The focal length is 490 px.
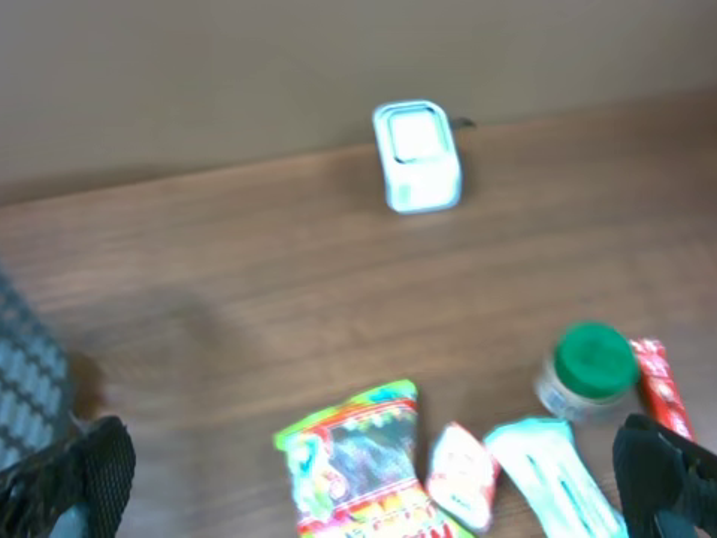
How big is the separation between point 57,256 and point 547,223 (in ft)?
2.050

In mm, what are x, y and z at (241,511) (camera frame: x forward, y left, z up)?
(427, 103, -213)

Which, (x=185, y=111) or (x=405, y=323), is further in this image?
(x=185, y=111)

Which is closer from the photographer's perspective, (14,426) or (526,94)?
(14,426)

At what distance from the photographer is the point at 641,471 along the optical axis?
84 millimetres

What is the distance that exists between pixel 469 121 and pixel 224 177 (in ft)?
1.233

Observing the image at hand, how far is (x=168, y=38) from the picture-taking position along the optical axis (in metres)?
0.563

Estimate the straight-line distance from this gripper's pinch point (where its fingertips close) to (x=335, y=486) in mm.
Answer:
340

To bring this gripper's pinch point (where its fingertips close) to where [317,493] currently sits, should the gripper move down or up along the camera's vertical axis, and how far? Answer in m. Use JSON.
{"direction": "down", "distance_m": 0.152}

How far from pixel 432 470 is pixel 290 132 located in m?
0.488

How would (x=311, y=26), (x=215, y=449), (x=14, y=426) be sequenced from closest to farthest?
(x=14, y=426)
(x=215, y=449)
(x=311, y=26)

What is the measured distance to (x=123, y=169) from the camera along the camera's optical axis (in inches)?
27.03

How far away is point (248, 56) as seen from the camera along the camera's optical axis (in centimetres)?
59.6

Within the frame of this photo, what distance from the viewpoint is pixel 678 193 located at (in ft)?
2.079

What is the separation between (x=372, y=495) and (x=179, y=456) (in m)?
0.191

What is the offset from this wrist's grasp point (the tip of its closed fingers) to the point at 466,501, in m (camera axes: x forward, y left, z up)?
(0.296, -0.086, -0.156)

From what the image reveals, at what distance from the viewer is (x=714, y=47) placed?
711 mm

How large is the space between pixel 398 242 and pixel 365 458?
27.9 centimetres

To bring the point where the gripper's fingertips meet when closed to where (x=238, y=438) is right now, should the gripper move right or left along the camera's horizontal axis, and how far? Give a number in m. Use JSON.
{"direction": "left", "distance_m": 0.117}

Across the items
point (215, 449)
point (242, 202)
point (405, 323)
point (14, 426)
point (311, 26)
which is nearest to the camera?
point (14, 426)

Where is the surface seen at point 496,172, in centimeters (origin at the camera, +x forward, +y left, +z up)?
(67.7, -19.5, 13.6)

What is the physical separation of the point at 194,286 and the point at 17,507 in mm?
536

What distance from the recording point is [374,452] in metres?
0.412

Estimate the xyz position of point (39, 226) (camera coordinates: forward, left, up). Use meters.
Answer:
(0.659, 0.426, 0.057)

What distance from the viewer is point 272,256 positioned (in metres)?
0.605

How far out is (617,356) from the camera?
0.406 m
